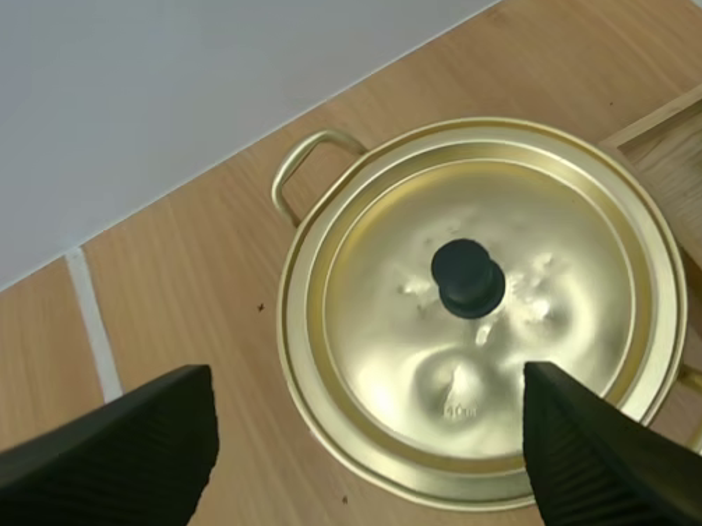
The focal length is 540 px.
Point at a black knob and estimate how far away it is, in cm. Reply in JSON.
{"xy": [469, 279], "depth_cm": 20.1}
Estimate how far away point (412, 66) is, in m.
0.375
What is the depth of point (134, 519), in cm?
8.8
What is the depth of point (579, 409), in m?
0.088
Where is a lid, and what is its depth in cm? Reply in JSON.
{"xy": [479, 249], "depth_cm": 20.5}
